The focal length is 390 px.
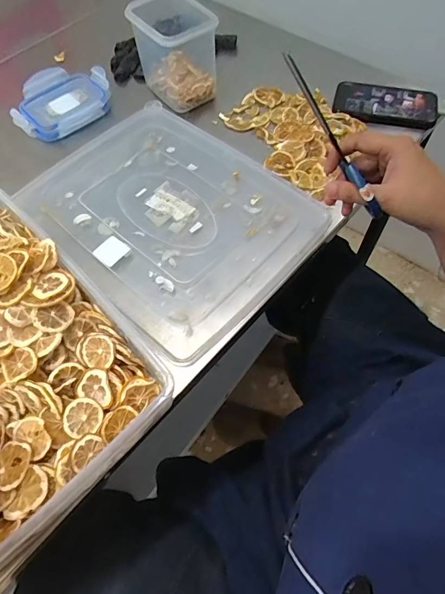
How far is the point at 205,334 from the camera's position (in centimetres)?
42.8

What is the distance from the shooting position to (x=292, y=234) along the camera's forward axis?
489mm

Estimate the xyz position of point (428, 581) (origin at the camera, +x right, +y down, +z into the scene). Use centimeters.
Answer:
(10.6, 14.7, 20.1)

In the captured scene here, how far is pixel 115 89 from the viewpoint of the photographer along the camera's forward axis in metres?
0.65

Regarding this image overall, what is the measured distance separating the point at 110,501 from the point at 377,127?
62.9 cm

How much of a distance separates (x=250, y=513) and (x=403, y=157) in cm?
42.7

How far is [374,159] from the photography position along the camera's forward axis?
0.39 m

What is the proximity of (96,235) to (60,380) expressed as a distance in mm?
198

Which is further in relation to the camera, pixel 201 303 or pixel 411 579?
pixel 201 303

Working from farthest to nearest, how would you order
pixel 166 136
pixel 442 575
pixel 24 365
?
pixel 166 136 > pixel 24 365 > pixel 442 575

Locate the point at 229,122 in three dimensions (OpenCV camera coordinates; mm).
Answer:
(11, -269, 602)

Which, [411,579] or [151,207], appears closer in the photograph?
[411,579]

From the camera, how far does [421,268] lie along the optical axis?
1.32 meters

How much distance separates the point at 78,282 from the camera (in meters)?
0.42

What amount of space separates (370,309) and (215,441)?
0.66 m

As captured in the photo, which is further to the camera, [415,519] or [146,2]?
[146,2]

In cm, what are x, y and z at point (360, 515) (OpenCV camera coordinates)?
(9.1, 14.4, 25.7)

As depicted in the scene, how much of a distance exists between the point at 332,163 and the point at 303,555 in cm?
33.7

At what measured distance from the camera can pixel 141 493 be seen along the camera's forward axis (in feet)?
2.83

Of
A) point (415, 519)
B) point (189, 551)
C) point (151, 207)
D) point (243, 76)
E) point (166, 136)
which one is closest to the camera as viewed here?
point (415, 519)

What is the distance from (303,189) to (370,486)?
37.8cm

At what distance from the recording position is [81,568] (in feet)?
1.41

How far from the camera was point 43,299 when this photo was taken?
390 millimetres
